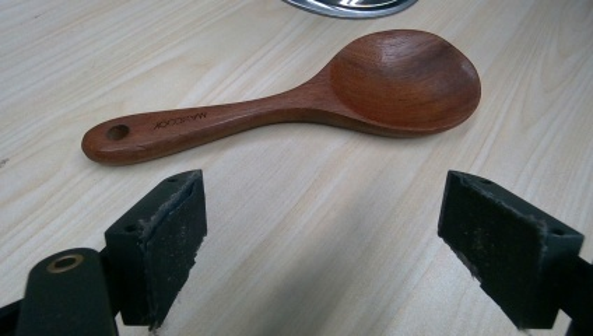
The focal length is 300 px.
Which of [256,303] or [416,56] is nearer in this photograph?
[256,303]

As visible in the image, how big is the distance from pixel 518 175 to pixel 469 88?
55 mm

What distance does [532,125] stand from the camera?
0.604 ft

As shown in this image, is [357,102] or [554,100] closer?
[357,102]

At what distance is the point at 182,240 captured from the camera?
76mm

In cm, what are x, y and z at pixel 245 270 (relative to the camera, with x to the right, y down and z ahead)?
(-2.1, 4.5, 13.0)

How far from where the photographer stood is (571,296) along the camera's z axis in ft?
0.202

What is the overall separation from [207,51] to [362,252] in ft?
0.486

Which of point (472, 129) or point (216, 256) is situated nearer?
point (216, 256)

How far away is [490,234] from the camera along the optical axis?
74 millimetres

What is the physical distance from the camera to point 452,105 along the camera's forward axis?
0.168 m

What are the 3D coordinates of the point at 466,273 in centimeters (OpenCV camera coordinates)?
(7.9, 4.9, 13.8)

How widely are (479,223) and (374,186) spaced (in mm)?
78

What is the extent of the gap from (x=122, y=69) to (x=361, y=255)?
6.55 inches

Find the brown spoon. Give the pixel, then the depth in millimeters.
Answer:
[294, 105], 156 millimeters

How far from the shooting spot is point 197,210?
86mm

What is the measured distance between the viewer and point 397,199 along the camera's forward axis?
0.152m

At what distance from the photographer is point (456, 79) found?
176 mm
